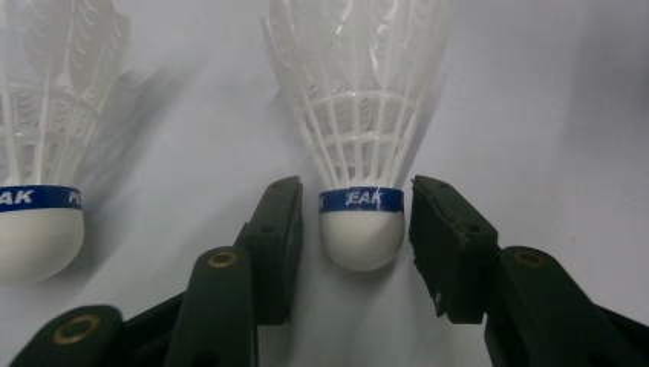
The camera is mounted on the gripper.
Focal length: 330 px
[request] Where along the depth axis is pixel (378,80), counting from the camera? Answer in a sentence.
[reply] As far as I can tell, pixel (378,80) is 9.0 centimeters from the camera.
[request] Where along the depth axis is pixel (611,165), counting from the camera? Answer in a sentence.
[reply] As far as I can tell, pixel (611,165) is 14.1 centimeters from the camera.
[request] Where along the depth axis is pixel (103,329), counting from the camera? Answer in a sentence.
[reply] As far as I can tell, pixel (103,329) is 5.2 centimeters from the camera.
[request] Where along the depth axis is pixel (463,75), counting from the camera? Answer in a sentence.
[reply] As far as I can tell, pixel (463,75) is 15.5 centimeters from the camera.
